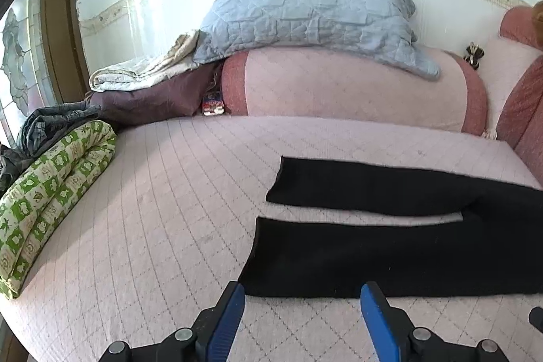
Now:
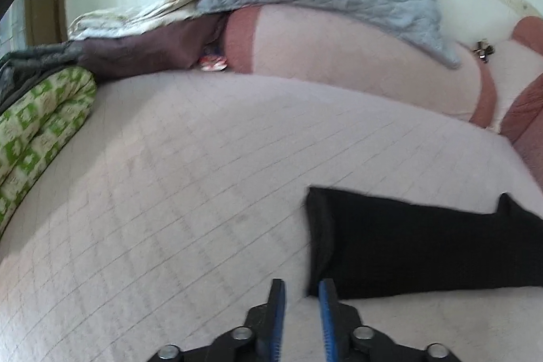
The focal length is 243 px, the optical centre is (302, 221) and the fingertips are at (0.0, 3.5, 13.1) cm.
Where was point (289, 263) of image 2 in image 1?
[237, 270]
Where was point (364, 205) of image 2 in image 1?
[294, 228]
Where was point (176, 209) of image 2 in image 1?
[166, 232]
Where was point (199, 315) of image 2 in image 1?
[167, 302]
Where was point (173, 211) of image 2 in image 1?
[164, 233]
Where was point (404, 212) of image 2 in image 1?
[339, 231]
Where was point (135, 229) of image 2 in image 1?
[137, 245]
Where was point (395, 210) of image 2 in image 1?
[329, 230]
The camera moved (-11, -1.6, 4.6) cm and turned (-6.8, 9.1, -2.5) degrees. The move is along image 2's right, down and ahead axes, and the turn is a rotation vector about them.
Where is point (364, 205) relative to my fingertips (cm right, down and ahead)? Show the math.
Same point in image 1: (294, 228)
Lens distortion: small
Corrected for the turn = (294, 228) rotated by (6.8, -9.1, 2.5) degrees = (255, 198)
Shift in x = 255 - 364 = -109 px
Pixels from centre = 255 - 302 = -47 px
Depth = (focal length * move right - pixels from centre * move ahead) / shift = (243 * (-11) - (-47) * 4.6) / (-109) = (-2673 - (-216.2)) / (-109) = -2456.8 / (-109) = 22.5 cm
Right of the camera ~ 5.9 cm
Down from the camera ~ -1.5 cm
Offset = (right, down, depth) - fingertips = (5.9, -1.5, 22.5) - (0.0, 3.5, 13.1) = (5.9, -5.0, 9.4) cm
Between the fingers? no
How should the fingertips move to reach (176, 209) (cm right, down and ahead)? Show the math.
Same point in image 1: (166, 232)
Lens distortion: too large to triangulate
Estimated depth ~ 22.8 cm
Right of the camera ~ -13.0 cm
Down from the camera ~ -1.3 cm
Offset = (right, down, depth) - fingertips = (-13.0, -1.3, 22.8) - (0.0, 3.5, 13.1) = (-13.0, -4.8, 9.7) cm
Between the fingers? no
